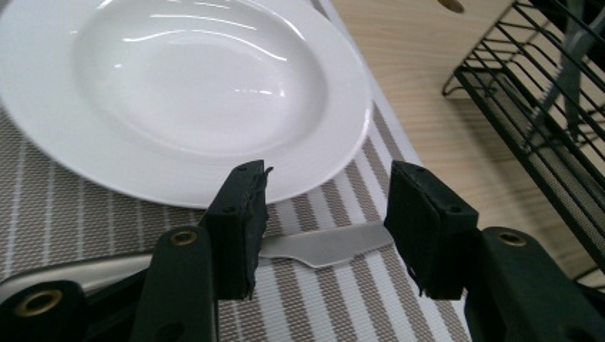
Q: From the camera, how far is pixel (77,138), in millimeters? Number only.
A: 137
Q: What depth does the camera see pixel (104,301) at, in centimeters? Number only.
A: 6.0
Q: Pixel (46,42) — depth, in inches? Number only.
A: 6.4
